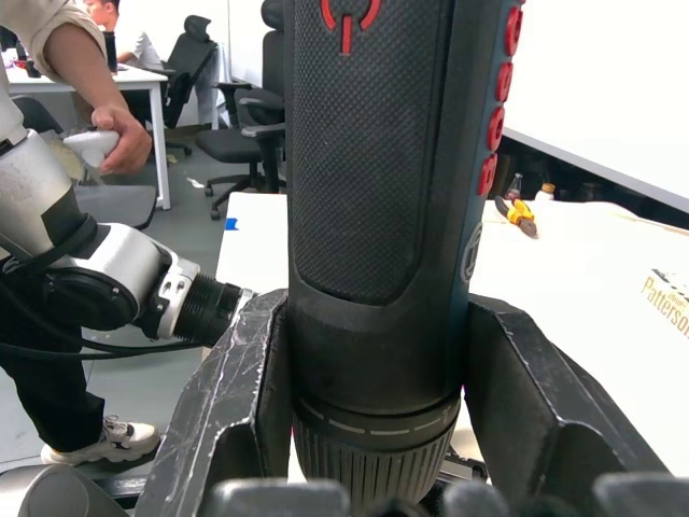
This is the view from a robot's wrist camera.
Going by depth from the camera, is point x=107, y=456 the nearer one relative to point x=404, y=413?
No
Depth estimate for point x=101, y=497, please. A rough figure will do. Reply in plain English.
From the viewpoint of this photo, point x=101, y=497 is 39 cm away.
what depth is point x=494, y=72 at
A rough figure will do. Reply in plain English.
The depth of point x=494, y=72 is 6 cm.
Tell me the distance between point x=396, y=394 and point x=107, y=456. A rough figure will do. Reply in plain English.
From point x=396, y=394 to point x=107, y=456 it is 122 cm.
